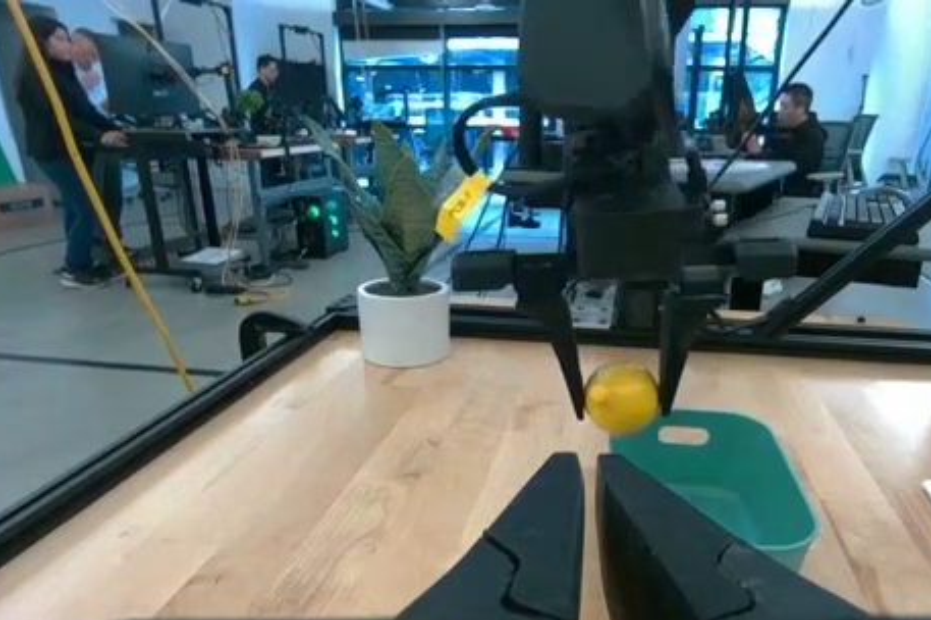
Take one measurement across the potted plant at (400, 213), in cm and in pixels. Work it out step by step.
Real size ≈ 23.6 cm
Edges: (379, 124), (435, 362)
Apparent size = √((435 - 379)² + (362 - 124)²) = 244 px
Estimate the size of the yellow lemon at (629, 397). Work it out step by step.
Real size ≈ 4.0 cm
Edges: (585, 403), (656, 395)
Apparent size = √((656 - 585)² + (403 - 395)²) = 71 px
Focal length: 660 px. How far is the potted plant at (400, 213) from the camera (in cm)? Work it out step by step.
Distance = focal length · real size / apparent size = 660 · 23.6 / 244 = 63.8 cm
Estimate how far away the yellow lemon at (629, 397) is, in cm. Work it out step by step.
Distance = focal length · real size / apparent size = 660 · 4.0 / 71 = 37.2 cm
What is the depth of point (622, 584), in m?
0.087
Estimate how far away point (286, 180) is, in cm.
451.6
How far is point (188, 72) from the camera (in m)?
3.675
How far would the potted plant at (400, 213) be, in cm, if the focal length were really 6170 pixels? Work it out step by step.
Distance = focal length · real size / apparent size = 6170 · 23.6 / 244 = 596.8 cm
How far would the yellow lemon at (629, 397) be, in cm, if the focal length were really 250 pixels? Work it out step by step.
Distance = focal length · real size / apparent size = 250 · 4.0 / 71 = 14.1 cm
